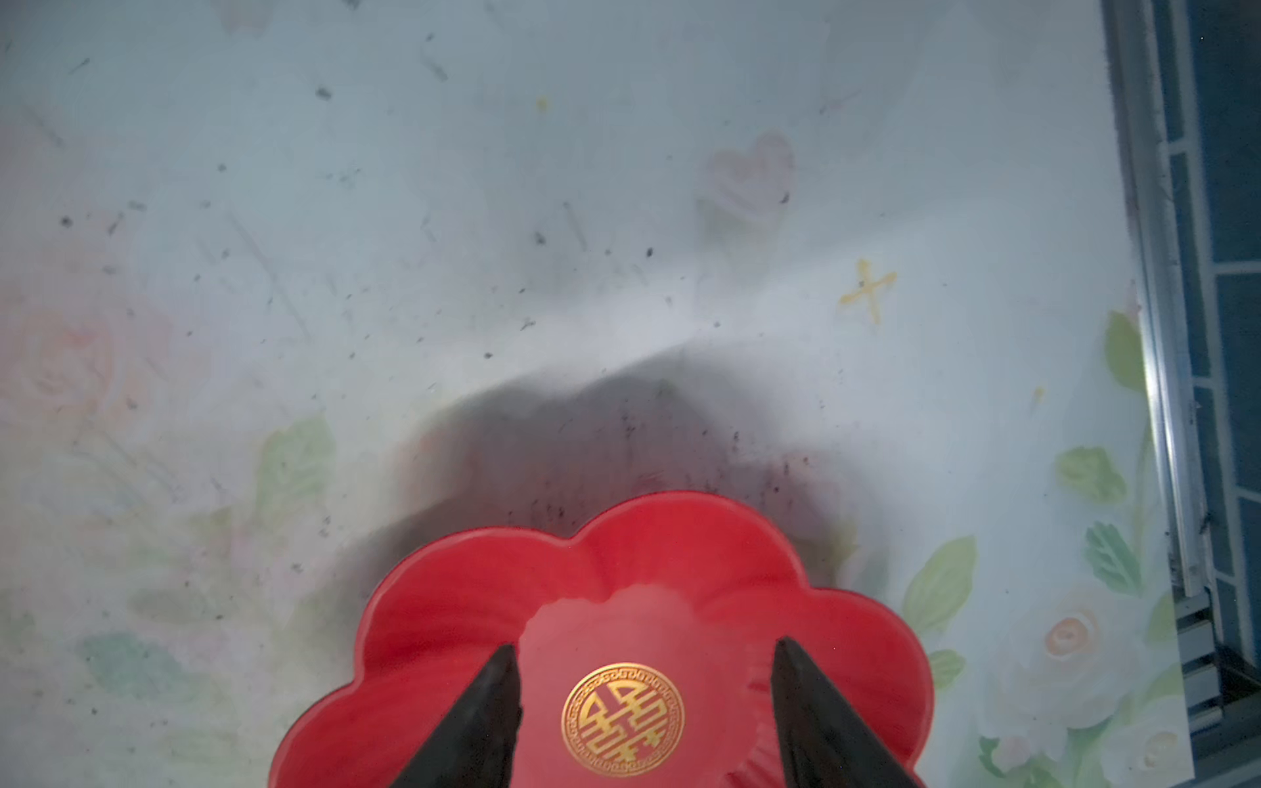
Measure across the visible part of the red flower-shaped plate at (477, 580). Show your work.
Physical size ~ 19.8 cm
Edge pixels: (356, 639), (917, 639)
Size in pixels = 917 - 356 = 561 px
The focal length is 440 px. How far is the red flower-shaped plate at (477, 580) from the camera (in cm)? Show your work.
Depth = focal length * physical size / size in pixels = 440 * 19.8 / 561 = 15.5 cm
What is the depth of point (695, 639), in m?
0.208
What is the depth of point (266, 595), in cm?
19.8
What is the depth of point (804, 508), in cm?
20.8
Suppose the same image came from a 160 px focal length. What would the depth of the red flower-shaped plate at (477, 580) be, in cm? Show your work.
Depth = focal length * physical size / size in pixels = 160 * 19.8 / 561 = 5.6 cm
